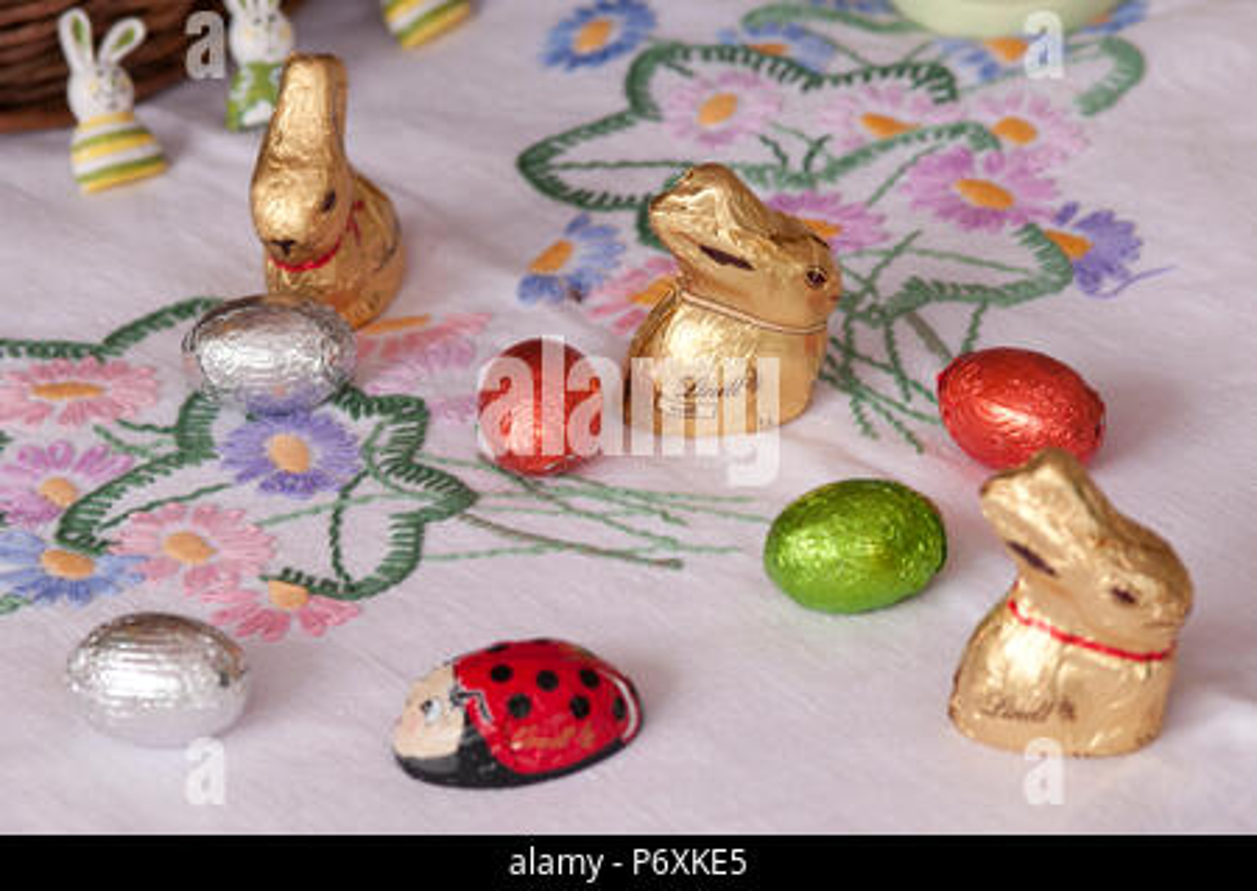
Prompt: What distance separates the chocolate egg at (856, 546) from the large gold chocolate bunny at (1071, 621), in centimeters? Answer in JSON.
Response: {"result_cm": 5}

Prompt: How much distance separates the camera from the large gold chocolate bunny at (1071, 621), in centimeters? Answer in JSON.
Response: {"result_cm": 52}

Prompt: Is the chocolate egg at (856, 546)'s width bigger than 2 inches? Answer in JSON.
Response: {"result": false}

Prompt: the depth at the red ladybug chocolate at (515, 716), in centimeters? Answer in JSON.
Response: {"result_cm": 53}

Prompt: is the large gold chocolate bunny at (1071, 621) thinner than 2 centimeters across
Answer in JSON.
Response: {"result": false}

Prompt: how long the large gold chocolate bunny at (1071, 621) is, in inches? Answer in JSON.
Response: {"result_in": 2}

